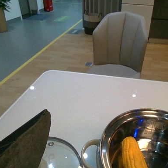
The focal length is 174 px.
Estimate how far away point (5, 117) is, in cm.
59.7
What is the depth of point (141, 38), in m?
1.400
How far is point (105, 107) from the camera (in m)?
0.658
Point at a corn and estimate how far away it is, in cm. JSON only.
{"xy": [135, 162], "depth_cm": 32.3}
